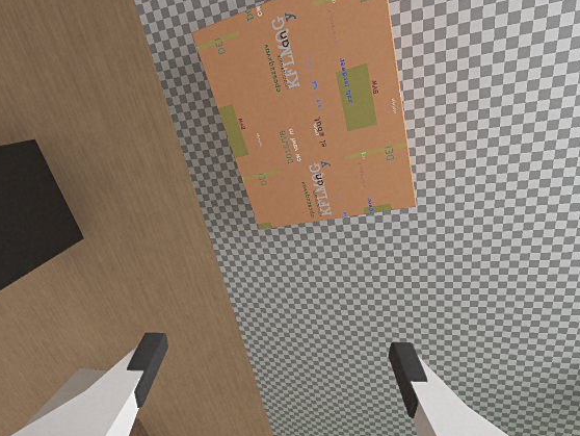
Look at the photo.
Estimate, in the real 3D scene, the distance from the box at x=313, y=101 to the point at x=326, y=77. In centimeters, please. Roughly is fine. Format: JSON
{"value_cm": 2}
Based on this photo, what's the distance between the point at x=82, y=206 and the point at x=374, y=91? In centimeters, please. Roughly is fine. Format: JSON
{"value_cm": 182}
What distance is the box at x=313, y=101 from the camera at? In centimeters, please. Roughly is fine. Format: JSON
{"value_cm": 26}
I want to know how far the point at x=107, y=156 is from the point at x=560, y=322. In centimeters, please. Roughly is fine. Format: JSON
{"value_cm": 165}
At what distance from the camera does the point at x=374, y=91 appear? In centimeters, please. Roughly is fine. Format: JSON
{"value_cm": 25}
